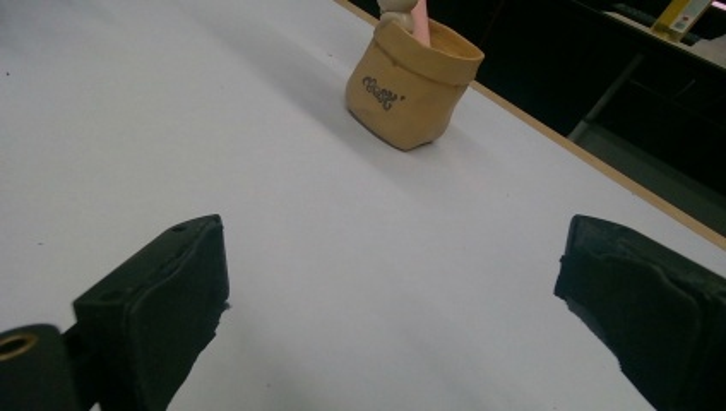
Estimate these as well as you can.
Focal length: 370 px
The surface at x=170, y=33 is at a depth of 30.5 centimetres.
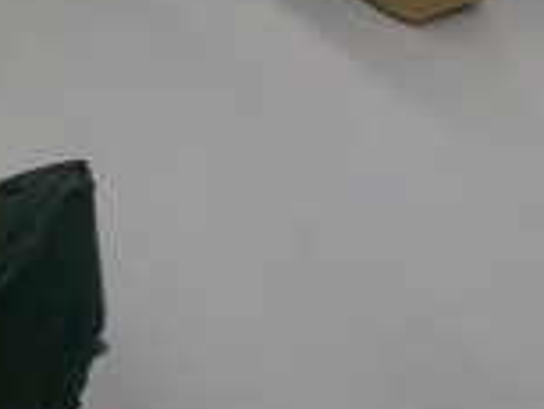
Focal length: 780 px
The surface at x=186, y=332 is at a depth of 16.7 centimetres.
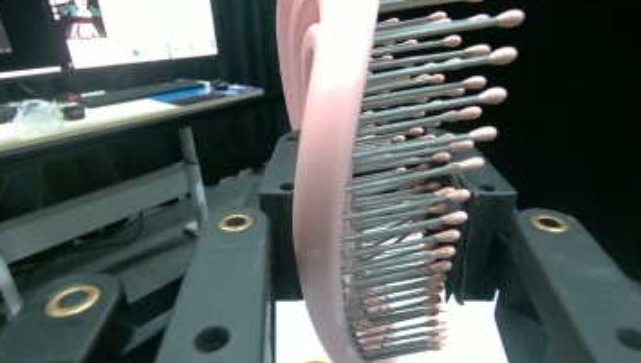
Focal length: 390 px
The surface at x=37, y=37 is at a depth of 132.7 centimetres.
